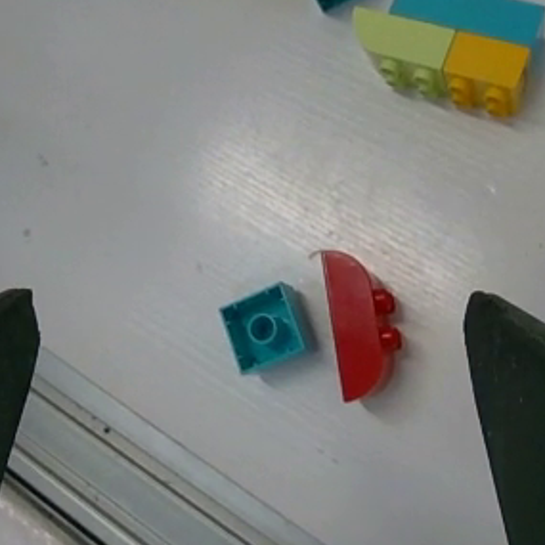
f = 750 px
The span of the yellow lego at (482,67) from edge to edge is 3.3 cm.
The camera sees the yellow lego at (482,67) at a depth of 31.2 cm.
